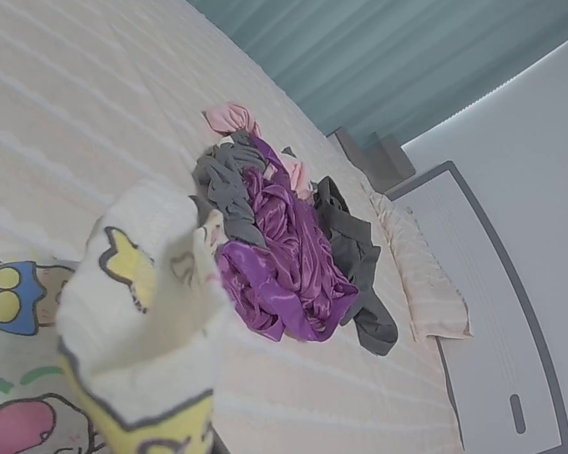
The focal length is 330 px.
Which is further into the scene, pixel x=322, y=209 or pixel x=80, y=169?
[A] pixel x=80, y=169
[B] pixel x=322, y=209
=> [B]
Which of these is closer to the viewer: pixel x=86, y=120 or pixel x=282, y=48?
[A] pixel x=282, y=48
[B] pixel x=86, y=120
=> [B]
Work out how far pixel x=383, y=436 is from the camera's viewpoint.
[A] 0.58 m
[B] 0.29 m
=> [A]
